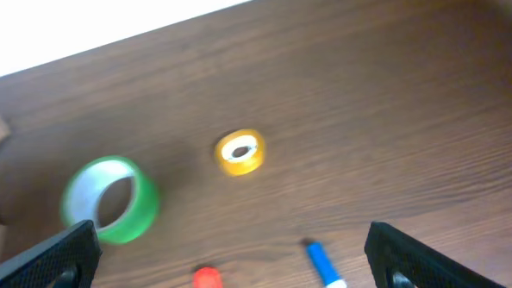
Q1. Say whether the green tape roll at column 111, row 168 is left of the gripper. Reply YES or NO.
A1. YES

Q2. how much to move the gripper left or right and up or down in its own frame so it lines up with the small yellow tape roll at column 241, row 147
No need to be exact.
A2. Move the gripper 1 centimetre right and 10 centimetres down.

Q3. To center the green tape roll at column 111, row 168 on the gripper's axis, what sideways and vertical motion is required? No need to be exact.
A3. The sideways and vertical offset from the gripper's axis to the green tape roll at column 111, row 168 is 15 centimetres left and 11 centimetres down.

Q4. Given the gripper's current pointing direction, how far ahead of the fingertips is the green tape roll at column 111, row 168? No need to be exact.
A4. 22 centimetres more.

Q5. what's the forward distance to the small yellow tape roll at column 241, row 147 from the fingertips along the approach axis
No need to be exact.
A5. It's 25 centimetres.

